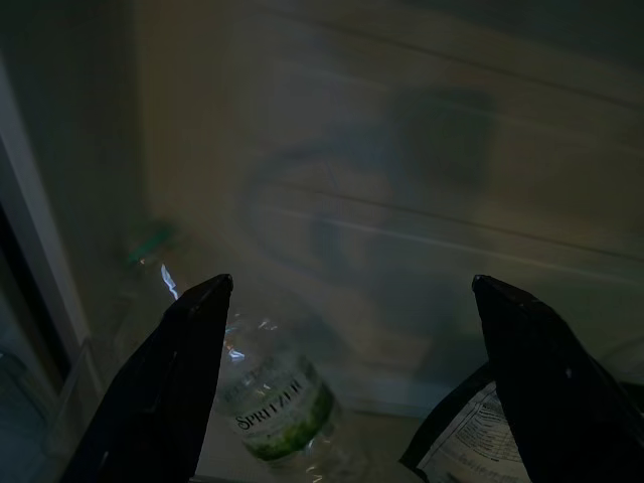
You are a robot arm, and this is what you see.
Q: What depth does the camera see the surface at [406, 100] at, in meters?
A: 0.187 m
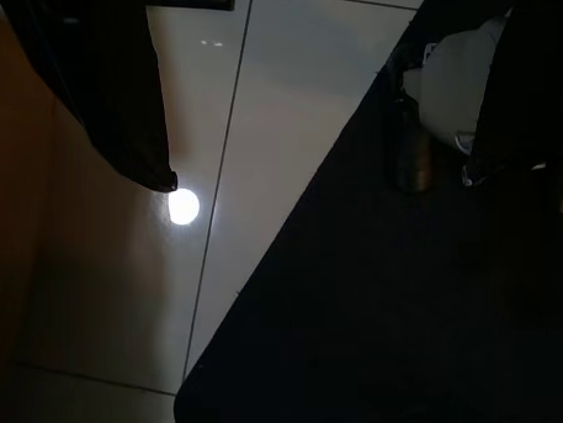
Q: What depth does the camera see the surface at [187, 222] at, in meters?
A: 0.680 m
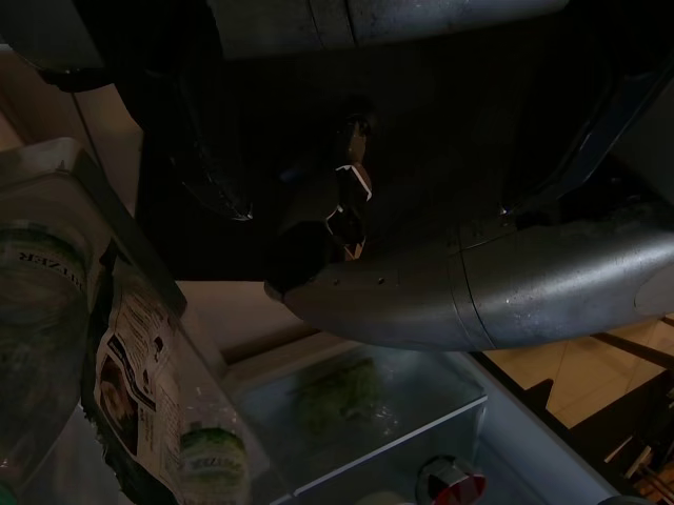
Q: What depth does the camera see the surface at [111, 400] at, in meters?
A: 0.199 m
